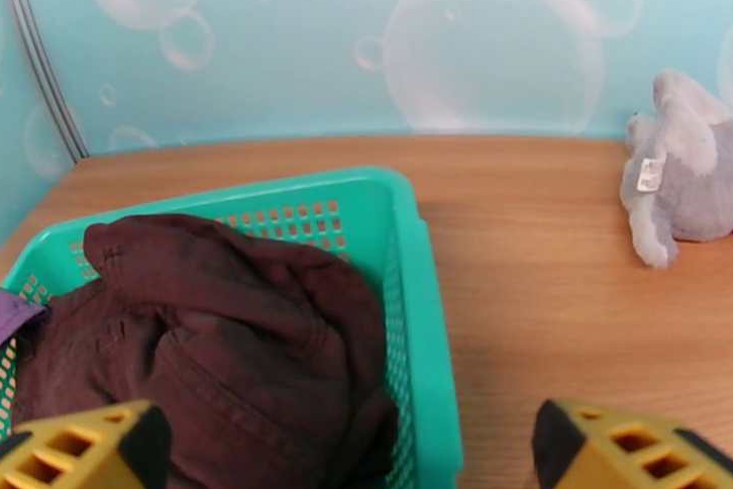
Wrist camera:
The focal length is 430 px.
Operator: How far are you from the green basket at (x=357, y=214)? Measure from the fingertips. (Unit: centimetres) Reply in plain English.
Robot: I'd put it at 20.2 cm.
Operator: How far are you from the grey plush toy? Measure from the fingertips. (Unit: centimetres) Reply in plain English.
Robot: I'd put it at 30.5 cm.
Operator: How far are you from the dark garment at (x=253, y=337)? Measure from the fingertips. (Unit: centimetres) Reply in plain English.
Robot: I'd put it at 13.0 cm.
